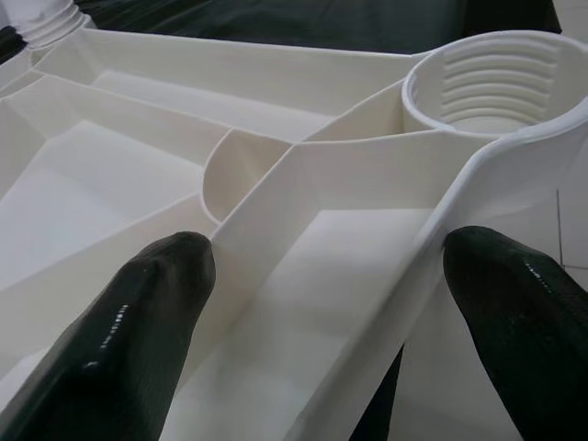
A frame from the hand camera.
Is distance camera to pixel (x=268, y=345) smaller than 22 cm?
Yes
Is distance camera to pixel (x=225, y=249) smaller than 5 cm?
No
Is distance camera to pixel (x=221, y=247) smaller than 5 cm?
No
